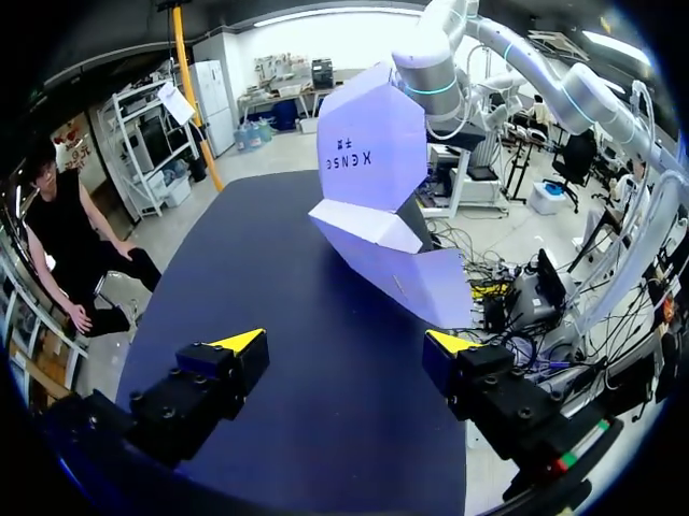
Tell me how far into the scene the table at pixel (x=323, y=429) sits, measured from the camera. (in inches) Leave out the unit. 9.7
If I'm looking through this camera, how far away is the box at pixel (x=371, y=151), in inches? Leave out the unit. 8.7
Compute the depth difference, the point at (x=197, y=214) minus the point at (x=487, y=128). (in inches) Leave out the unit. 29.3
Which would the camera see as farther away: the point at (x=525, y=240) or the point at (x=221, y=219)? point at (x=525, y=240)
Of the point at (x=294, y=385) and the point at (x=466, y=252), is the latter farther from the camera? Yes or no? Yes
